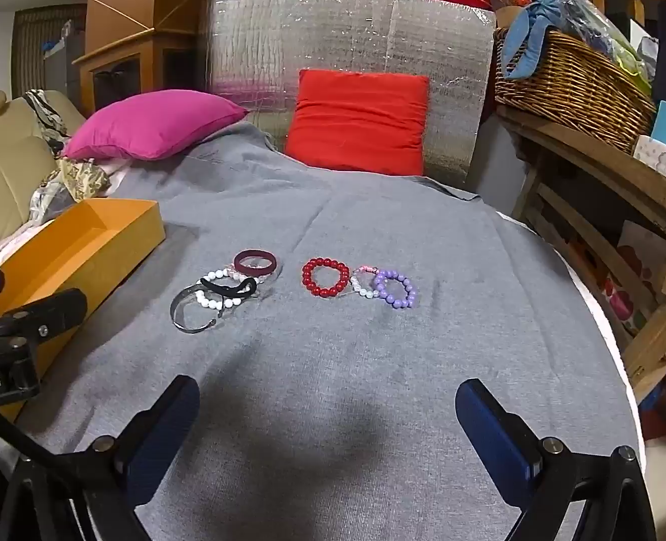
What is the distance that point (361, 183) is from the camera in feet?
2.148

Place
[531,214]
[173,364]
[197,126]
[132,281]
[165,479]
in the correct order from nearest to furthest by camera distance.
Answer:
[165,479]
[173,364]
[132,281]
[197,126]
[531,214]

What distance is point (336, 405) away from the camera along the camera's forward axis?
0.753 feet

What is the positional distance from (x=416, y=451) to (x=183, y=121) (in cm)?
71.2

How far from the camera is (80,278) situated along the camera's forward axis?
25.9 cm

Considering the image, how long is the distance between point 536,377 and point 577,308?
0.684ft

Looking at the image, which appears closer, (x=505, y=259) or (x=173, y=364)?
(x=173, y=364)

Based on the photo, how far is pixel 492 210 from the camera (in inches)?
24.67

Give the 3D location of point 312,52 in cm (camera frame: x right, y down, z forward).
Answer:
(-6.3, -73.2, 84.2)

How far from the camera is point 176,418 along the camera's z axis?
79 mm

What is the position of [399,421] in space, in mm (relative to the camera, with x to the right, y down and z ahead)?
(54, 120, 221)

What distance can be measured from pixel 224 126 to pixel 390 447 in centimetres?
78.1

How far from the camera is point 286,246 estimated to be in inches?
16.31

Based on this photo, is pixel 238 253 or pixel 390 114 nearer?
pixel 238 253

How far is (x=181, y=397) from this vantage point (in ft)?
0.280

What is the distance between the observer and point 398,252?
42.4 cm

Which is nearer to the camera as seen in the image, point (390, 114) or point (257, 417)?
point (257, 417)

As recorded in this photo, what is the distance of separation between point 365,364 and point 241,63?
108.6 centimetres

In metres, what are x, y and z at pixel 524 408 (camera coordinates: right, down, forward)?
(0.184, 0.128, 0.231)

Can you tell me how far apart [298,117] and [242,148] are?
0.904 feet

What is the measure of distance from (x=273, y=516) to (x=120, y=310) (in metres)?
0.279

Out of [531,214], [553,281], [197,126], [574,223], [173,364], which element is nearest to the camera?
[173,364]

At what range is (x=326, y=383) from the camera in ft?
0.807
